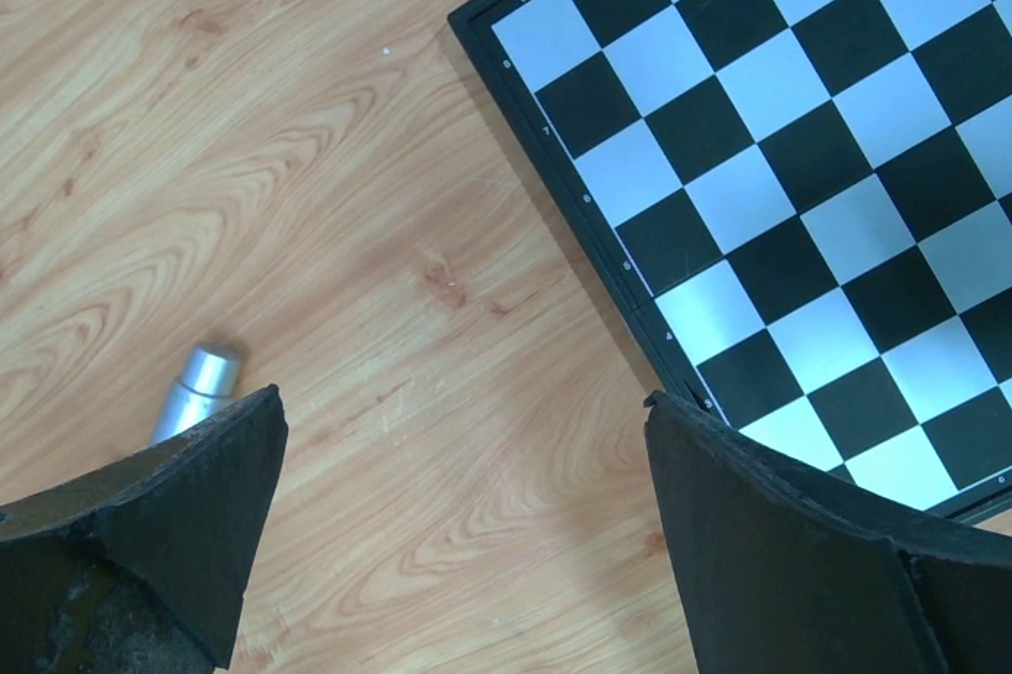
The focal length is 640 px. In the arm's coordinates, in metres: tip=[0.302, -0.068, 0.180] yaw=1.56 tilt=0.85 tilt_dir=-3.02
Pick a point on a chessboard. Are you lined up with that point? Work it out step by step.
Chessboard: pixel (797, 132)
Where the gripper would land if lowered vertically: (517, 348)
Error right in the picture ≈ 0.122 m
Error up in the picture ≈ 0.098 m
Picture right, in the arm's axes = (cos(yaw), sin(yaw)) = (cos(1.56), sin(1.56)) = (0.011, 1.000)
Picture up, in the arm's axes = (-sin(yaw), cos(yaw)) = (-1.000, 0.011)
Move = error right · picture right + error up · picture up = 0.122 · (0.011, 1.000) + 0.098 · (-1.000, 0.011) = (-0.097, 0.123) m
Target = tip + move = (0.302, -0.068) + (-0.097, 0.123) = (0.205, 0.055) m
Distance to move = √((-0.097)² + 0.123²) = 0.157 m
Lined up (within 0.02 m)? 0.157 ≥ 0.02, so no
